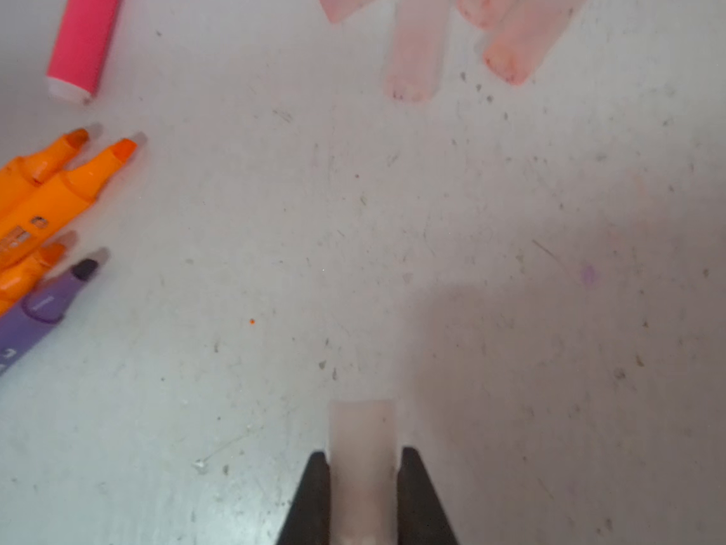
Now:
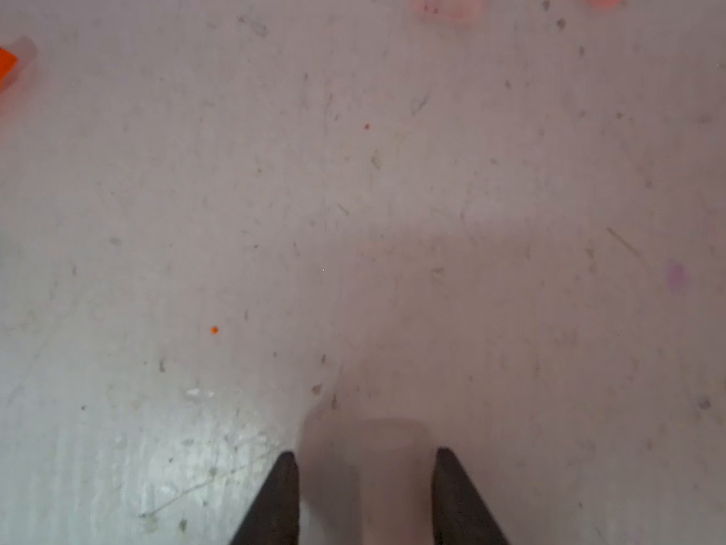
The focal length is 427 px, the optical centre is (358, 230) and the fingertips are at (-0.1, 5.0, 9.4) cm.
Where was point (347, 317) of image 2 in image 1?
[343, 311]
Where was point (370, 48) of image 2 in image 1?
[359, 124]
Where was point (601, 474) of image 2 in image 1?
[540, 433]
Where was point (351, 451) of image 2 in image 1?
[341, 429]
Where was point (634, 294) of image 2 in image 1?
[556, 289]
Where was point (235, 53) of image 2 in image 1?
[271, 133]
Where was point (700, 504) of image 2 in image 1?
[624, 460]
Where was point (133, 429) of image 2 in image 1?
[195, 395]
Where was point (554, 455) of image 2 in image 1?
[501, 417]
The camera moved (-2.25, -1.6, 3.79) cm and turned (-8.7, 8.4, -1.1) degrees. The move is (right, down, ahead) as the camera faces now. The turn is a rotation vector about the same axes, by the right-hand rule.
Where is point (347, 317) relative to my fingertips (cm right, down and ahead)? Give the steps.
In image 1: (343, 311)
Lens distortion: small
Corrected for the turn = (343, 311) rotated by (8.7, -8.4, 1.1) degrees = (279, 245)
Parallax in y = 245 - 317 = -72 px
Pixels from centre = 245 - 230 = 15 px
Depth = (focal length · move down - pixels from centre · move ahead) / parallax = (427 · (-1.6) - 15 · 3.79) / (-72) = (-683.2 - 56.85) / (-72) = -740.05 / (-72) = 10.3 cm
Right of the camera = (x - centre x) · depth / focal length = (347 - 358) · 10.3 / 427 = -0.3 cm
Down from the camera = (y - centre y) · depth / focal length = (317 - 230) · 10.3 / 427 = 2.1 cm
Offset = (right, down, depth) - fingertips = (-0.3, 2.1, 10.3) - (-0.1, 5.0, 9.4) = (-0.2, -2.9, 0.9) cm
Is that point where the fingertips would close? no
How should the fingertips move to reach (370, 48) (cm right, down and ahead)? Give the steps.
In image 1: (359, 124)
Lens distortion: small
Corrected for the turn = (359, 124) rotated by (8.7, -8.4, 1.1) degrees = (297, 50)
Parallax in x = 297 - 370 = -73 px
Pixels from centre = 297 - 358 = -61 px
Depth = (focal length · move right - pixels from centre · move ahead) / parallax = (427 · (-2.25) - (-61) · 3.79) / (-73) = (-960.75 - (-231.19)) / (-73) = -729.56 / (-73) = 10.0 cm
Right of the camera ≈ 0.3 cm
Down from the camera ≈ -4.0 cm
Offset = (right, down, depth) - fingertips = (0.3, -4.0, 10.0) - (-0.1, 5.0, 9.4) = (0.4, -9.0, 0.6) cm
Is that point where the fingertips would close? no
